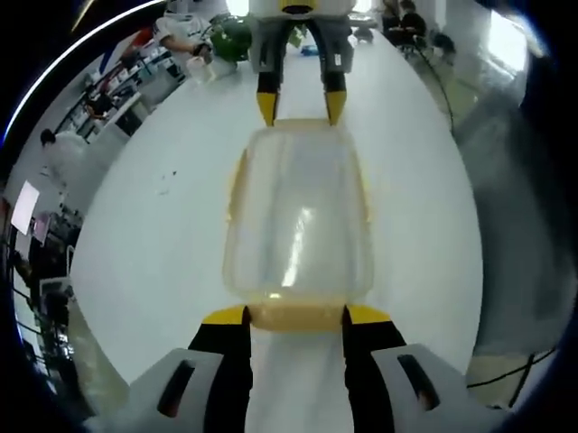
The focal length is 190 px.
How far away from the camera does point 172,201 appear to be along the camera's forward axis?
1.054ft

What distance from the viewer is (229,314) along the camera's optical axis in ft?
0.30

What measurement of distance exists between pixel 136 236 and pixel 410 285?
49.1 centimetres

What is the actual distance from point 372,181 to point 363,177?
1.5 cm

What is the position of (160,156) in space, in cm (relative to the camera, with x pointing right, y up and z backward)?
(-37.3, 16.7, -41.8)

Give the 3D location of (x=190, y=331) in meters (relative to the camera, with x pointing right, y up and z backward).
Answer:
(-0.149, -0.164, -0.207)

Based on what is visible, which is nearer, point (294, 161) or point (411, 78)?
point (294, 161)

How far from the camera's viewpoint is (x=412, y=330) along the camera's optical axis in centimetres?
16.4

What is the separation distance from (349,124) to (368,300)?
306 mm

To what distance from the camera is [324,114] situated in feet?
1.16

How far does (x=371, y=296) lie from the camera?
19.5 centimetres

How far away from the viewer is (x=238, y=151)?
34.3 centimetres

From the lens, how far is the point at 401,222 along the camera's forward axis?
227mm

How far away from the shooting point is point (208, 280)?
0.783 ft

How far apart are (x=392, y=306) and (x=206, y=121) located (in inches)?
22.41

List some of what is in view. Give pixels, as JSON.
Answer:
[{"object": "clear plastic container", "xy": [299, 216]}, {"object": "side latches", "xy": [237, 185]}]

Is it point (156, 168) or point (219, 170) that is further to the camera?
point (156, 168)
